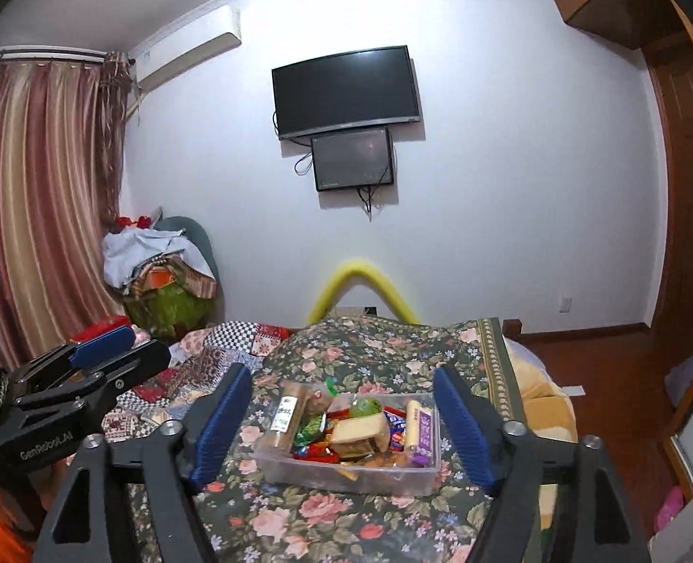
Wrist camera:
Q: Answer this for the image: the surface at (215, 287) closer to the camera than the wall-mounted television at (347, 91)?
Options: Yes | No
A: No
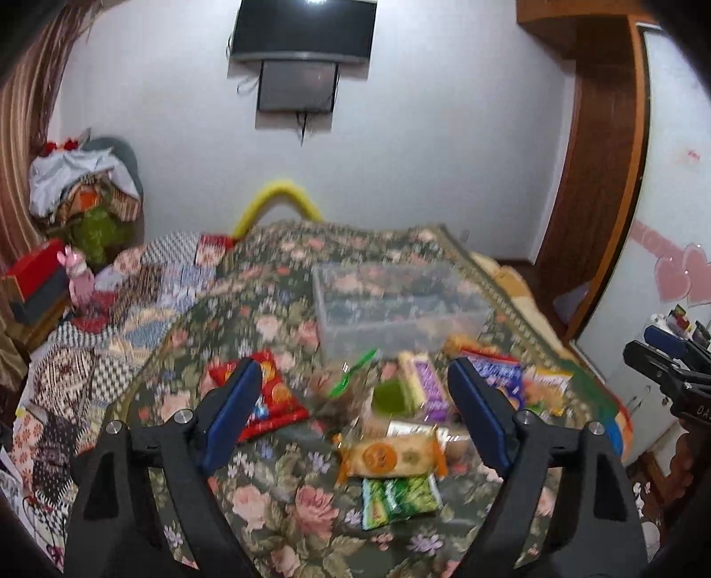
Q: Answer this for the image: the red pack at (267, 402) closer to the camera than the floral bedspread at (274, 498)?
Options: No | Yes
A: No
